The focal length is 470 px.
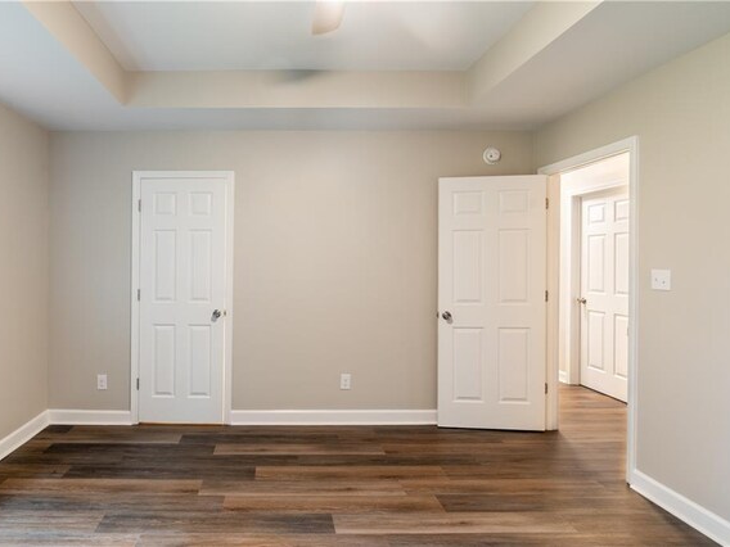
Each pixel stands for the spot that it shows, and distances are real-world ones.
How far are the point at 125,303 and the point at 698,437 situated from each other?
4.01 metres

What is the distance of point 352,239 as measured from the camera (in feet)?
12.9

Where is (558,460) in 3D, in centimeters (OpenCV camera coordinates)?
(132, 127, 318)

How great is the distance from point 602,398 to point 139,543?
4248 millimetres

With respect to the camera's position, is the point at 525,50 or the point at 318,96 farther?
the point at 318,96

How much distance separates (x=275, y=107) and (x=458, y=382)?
8.25 feet

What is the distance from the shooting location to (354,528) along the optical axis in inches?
92.3

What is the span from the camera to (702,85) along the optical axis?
2.33 meters

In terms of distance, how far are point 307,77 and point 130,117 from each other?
1362 millimetres

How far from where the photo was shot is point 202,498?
8.68ft

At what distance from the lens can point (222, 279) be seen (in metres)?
3.91

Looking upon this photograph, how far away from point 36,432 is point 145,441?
0.91 m

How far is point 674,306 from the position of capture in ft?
8.20

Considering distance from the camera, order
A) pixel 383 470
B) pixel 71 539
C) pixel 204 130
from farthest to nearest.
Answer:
pixel 204 130 → pixel 383 470 → pixel 71 539

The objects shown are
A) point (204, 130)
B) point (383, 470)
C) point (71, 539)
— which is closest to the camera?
point (71, 539)

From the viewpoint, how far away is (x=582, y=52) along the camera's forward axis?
2.41m

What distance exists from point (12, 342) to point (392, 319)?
9.11 ft

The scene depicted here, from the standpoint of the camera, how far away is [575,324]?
5.36 meters

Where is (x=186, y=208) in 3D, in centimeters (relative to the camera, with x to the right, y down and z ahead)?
(-145, -53, 390)

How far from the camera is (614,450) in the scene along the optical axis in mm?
3360

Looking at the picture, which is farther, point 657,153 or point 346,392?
point 346,392

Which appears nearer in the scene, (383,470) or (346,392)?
(383,470)

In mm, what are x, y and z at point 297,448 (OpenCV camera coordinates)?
(-481, 1255, 3401)
